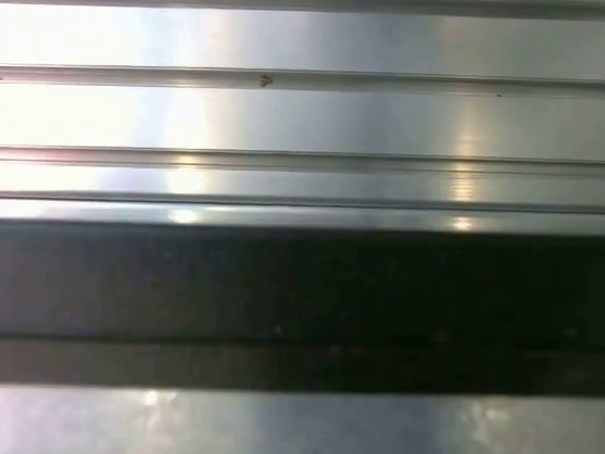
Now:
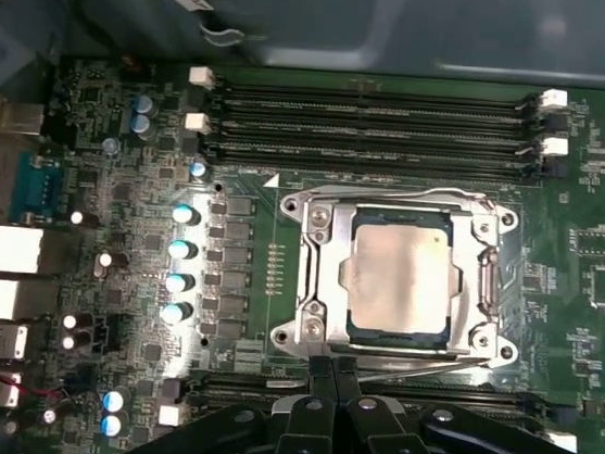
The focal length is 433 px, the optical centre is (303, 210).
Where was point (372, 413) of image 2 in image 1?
on the gripper
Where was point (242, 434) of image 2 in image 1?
on the gripper
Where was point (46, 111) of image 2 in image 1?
out of view
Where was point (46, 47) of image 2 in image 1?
out of view
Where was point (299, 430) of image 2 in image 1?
on the gripper
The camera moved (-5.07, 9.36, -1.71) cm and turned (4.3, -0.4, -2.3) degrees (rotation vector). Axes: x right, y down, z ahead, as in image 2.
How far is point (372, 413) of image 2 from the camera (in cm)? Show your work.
Same point in image 1: it moves with the camera, so can't triangulate
Depth ≈ 10.8 cm
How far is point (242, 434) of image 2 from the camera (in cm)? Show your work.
Same point in image 1: it moves with the camera, so can't triangulate
Depth ≈ 9.7 cm
